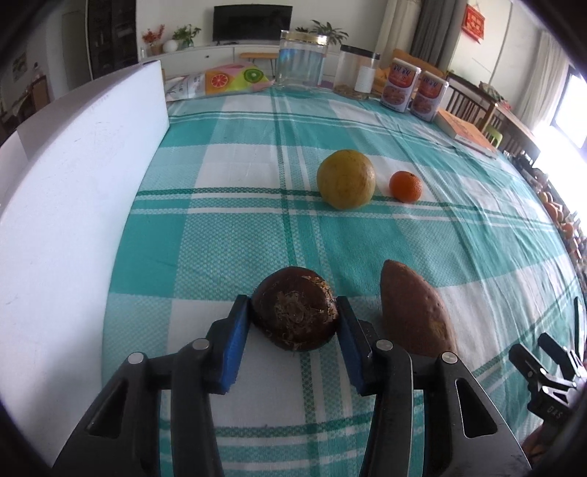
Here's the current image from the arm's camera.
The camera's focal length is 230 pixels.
Question: Suppose a lens blur is added that grows stronger with distance from the camera. Which of the reddish sweet potato or the small orange mandarin at <405, 186> would be less blurred?
Answer: the reddish sweet potato

Question: Sweeping the yellow-green citrus farther from the book: fingers go on which side of the yellow-green citrus, left or right, in the camera view?
Answer: right

Question: Suppose the camera faces due south. Is the book on the east or west side of the yellow-green citrus?
Answer: west

Question: If a divider were set up midway between the dark brown round fruit at <295, 308> and the reddish sweet potato, which compartment would the dark brown round fruit at <295, 308> end up in, from the camera's view: right or left?
Answer: left

Question: Starting at the middle of the photo, does the path to the small orange mandarin at <405, 186> head away from or towards the right border?
Answer: towards

Question: To keep a napkin apart from the reddish sweet potato, which side of the photo, right or left, should it be placed on?
Answer: left

